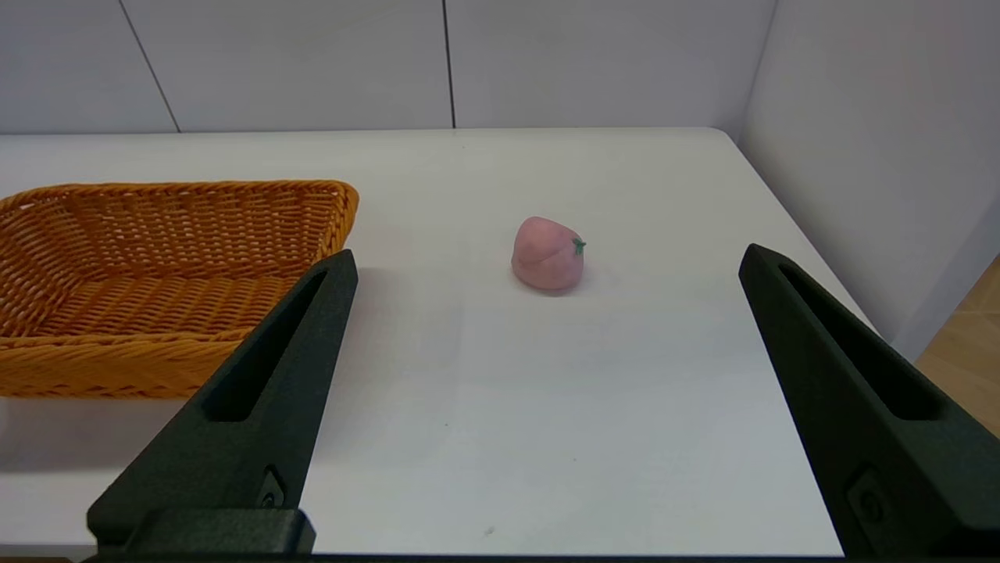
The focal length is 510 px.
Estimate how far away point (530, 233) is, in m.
0.383
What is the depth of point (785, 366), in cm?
10.2
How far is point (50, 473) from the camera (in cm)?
28.5
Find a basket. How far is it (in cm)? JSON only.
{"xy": [156, 273], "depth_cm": 41.8}
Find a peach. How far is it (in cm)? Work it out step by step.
Pixel: (548, 253)
Endpoints: (513, 248), (583, 264)
Size in the image = sqrt((583 - 513)^2 + (264 - 248)^2) = 72 px
True size ≈ 5.5 cm
Distance from the camera = focal length * true size / size in the image = 510 * 5.5 / 72 = 39.0 cm
